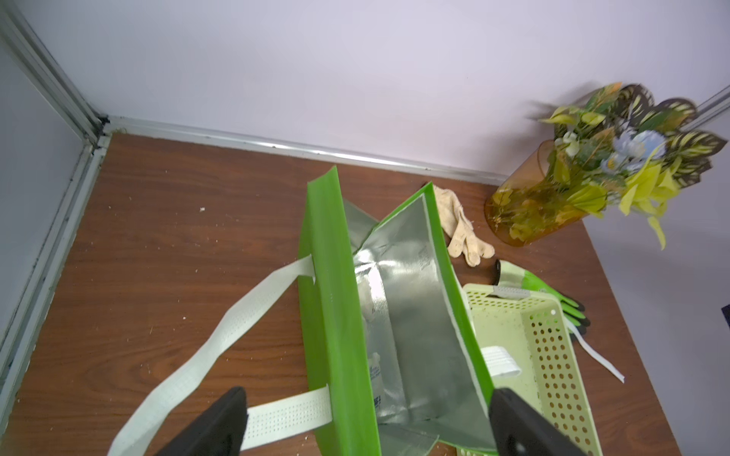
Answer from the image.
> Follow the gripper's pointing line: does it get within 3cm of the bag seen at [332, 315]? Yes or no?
No
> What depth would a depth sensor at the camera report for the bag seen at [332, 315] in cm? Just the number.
18.5
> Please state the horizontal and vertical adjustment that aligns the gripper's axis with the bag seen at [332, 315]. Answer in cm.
left: 2.4 / down: 3.8
